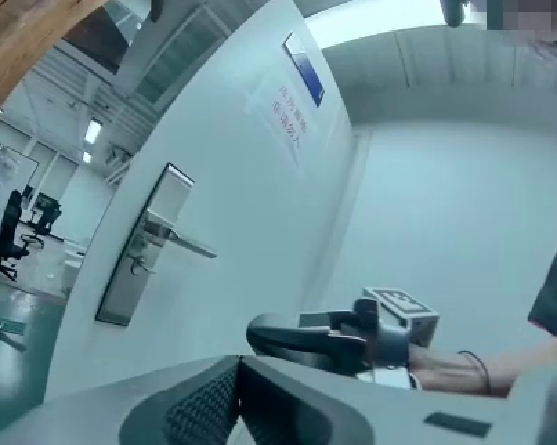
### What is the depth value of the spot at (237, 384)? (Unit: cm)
8.6 centimetres

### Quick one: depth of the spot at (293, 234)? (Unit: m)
0.794 metres

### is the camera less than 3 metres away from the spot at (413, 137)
yep

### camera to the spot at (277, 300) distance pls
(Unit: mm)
768 millimetres

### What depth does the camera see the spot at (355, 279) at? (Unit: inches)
36.7 inches

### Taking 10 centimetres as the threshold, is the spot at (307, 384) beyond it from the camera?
nope

